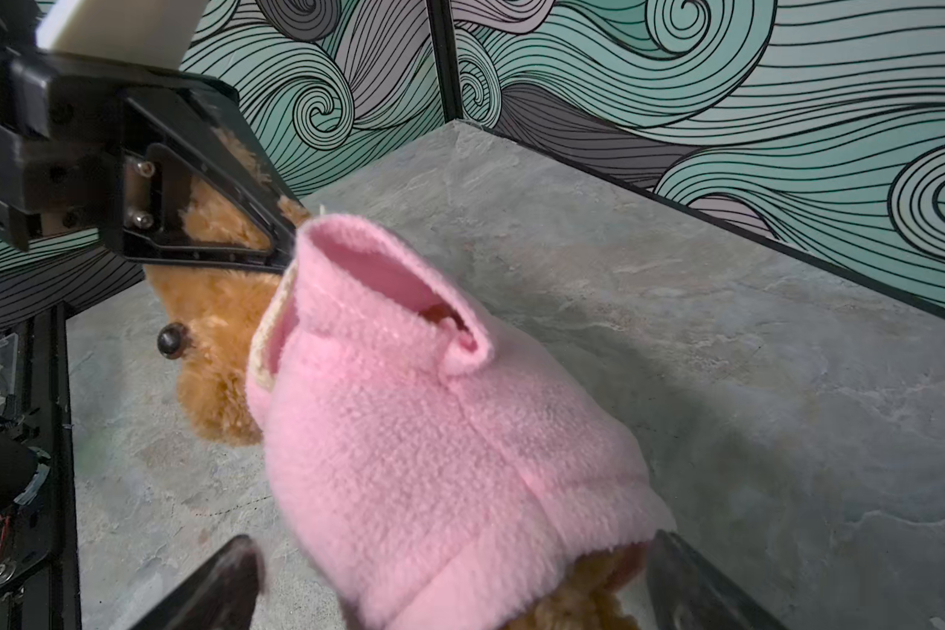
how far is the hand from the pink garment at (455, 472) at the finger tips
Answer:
roughly 1.0 inches
